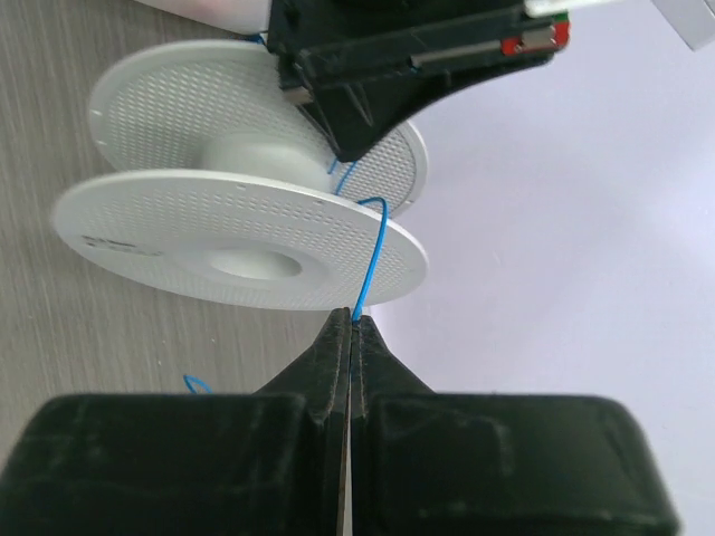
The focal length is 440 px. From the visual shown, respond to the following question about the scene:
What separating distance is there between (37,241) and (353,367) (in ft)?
1.288

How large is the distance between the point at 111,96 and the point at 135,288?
27.2 centimetres

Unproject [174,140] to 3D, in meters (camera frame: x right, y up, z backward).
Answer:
(-0.099, 0.068, -0.233)

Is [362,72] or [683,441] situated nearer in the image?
[362,72]

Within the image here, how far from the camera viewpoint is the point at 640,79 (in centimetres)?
46.6

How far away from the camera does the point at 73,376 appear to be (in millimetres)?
389

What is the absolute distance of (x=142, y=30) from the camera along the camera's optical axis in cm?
44.4

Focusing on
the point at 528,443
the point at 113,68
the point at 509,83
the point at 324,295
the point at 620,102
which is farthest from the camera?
the point at 509,83

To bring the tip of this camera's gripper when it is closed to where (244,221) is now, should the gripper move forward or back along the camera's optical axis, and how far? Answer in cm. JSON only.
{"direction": "forward", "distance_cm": 4.4}

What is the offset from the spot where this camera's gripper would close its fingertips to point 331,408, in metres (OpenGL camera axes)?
(-0.002, -0.004, 0.081)

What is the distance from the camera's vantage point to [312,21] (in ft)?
0.478

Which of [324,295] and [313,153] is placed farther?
[324,295]

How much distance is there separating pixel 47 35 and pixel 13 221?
6.62 inches

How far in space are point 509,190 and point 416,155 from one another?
368 mm

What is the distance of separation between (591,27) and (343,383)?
565 millimetres

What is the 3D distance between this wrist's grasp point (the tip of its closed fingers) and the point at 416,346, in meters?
0.565

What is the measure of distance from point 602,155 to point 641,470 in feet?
1.812

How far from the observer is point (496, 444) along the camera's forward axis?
3.2 cm

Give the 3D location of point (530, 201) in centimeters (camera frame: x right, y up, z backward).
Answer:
(21.8, 8.4, -55.6)

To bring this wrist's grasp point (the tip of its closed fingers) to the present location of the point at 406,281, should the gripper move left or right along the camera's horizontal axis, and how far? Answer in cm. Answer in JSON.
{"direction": "right", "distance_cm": 3.0}

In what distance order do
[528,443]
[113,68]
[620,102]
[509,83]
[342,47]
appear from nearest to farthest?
[528,443] → [342,47] → [113,68] → [620,102] → [509,83]

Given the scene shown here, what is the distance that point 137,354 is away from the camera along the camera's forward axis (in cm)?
43.3

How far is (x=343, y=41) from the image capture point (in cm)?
13.9

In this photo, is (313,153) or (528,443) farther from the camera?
(313,153)

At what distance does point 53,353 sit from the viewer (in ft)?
1.239

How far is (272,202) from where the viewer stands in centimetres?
17.6

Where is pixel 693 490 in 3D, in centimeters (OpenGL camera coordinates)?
(37.1, -24.8, -48.1)
